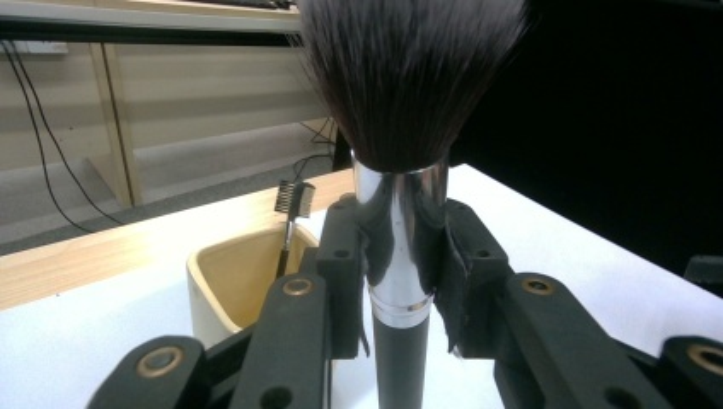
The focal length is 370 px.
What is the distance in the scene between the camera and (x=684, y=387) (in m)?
0.053

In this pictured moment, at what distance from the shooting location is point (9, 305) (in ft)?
1.019

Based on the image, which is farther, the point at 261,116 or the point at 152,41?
the point at 261,116

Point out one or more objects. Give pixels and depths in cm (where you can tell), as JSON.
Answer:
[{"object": "cup", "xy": [214, 295]}, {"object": "makeup brush", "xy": [401, 171], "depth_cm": 7.6}, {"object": "small comb brush", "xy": [290, 224], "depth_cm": 25.6}]

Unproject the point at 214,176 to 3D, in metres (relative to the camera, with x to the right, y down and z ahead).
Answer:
(-0.689, -0.131, 1.715)

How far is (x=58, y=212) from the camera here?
1.273 m

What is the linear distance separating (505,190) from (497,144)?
61.1 centimetres

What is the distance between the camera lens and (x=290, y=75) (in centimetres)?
166.3

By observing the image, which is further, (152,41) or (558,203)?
(558,203)

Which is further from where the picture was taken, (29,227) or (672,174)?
(29,227)

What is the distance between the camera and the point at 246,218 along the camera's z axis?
1.523 ft

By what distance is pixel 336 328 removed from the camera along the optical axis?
7.9cm

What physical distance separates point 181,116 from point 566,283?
140.7cm

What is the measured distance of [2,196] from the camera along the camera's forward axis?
1.149 m

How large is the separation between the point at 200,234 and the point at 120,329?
0.152 metres

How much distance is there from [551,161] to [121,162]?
1439 mm

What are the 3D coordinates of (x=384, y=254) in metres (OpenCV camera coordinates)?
(0.005, 0.012, 0.086)

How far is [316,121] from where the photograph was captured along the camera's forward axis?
1991 millimetres
